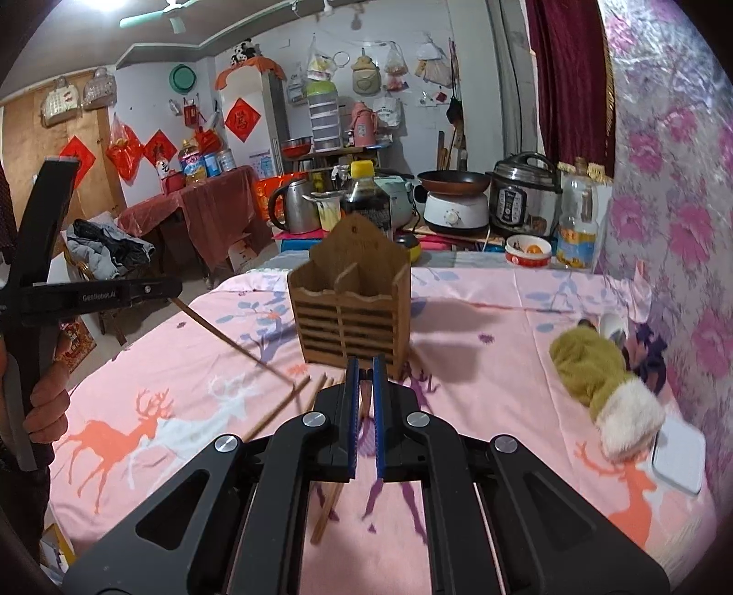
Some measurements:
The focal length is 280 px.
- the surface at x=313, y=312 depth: 353 mm
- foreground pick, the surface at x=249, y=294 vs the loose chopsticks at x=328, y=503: the loose chopsticks at x=328, y=503
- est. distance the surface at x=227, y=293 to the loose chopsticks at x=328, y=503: 576 mm
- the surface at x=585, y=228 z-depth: 520 mm
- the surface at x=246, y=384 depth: 353 mm
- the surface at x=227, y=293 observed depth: 646 mm
